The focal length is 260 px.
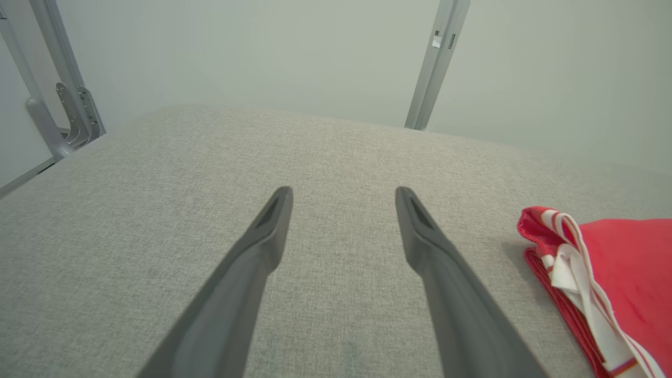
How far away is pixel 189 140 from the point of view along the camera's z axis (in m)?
0.321

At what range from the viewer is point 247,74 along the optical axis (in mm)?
701

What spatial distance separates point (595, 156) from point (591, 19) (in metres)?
0.434

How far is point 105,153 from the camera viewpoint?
293 millimetres

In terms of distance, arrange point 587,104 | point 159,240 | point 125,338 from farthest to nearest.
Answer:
point 587,104 → point 159,240 → point 125,338

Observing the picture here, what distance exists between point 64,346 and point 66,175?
7.90 inches

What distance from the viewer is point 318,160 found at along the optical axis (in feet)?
1.009

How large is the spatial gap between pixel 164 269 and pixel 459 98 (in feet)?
2.546

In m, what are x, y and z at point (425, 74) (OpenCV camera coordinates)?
(0.240, -0.284, 0.683)

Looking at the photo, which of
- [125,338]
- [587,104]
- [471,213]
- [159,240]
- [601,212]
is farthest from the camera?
[587,104]

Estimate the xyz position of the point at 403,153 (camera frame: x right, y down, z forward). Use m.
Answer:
(0.093, -0.038, 0.353)

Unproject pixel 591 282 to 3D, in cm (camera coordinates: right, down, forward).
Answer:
(17.5, 7.0, 16.6)

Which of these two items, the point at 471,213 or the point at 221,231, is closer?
the point at 221,231

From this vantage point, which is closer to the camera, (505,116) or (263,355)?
(263,355)

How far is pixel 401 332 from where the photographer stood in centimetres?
16.7

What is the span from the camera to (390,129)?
0.432 meters

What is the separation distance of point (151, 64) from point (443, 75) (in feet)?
2.665

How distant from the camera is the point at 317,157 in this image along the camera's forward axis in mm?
315

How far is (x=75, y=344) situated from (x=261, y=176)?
0.603 ft

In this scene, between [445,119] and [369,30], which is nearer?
[369,30]

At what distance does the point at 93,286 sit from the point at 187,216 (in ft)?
0.256

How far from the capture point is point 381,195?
27.0 cm

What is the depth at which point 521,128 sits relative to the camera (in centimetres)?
75.3
